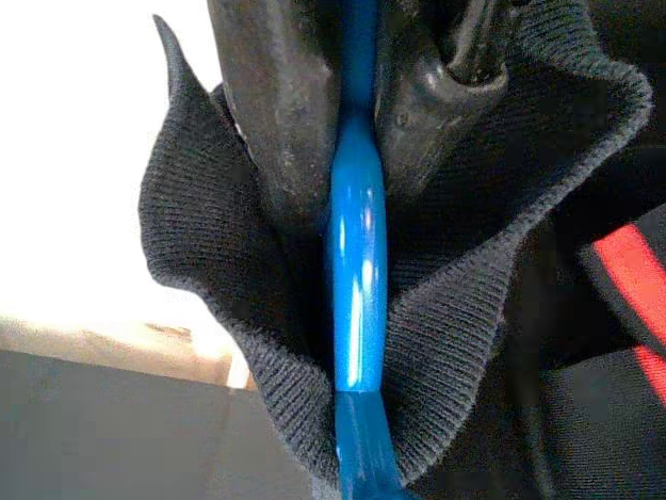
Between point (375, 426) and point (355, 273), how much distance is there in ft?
0.088

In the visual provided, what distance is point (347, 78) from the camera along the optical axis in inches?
2.57

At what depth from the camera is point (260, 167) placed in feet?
0.231

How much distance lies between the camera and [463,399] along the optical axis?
3.11 inches

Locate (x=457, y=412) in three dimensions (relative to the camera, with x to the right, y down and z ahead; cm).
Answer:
(2.3, 3.0, 7.9)

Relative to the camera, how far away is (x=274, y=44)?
51mm

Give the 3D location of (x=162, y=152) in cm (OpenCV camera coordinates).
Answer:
(-3.1, -1.7, 7.8)

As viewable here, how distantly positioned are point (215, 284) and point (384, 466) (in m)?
0.041

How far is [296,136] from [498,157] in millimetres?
40

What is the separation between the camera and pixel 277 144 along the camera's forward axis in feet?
0.203

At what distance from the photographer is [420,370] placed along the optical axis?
0.082 m

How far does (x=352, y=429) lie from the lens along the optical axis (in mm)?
73

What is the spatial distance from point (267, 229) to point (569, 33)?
0.207ft

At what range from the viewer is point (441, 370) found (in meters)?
0.080

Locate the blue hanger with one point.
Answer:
(355, 272)
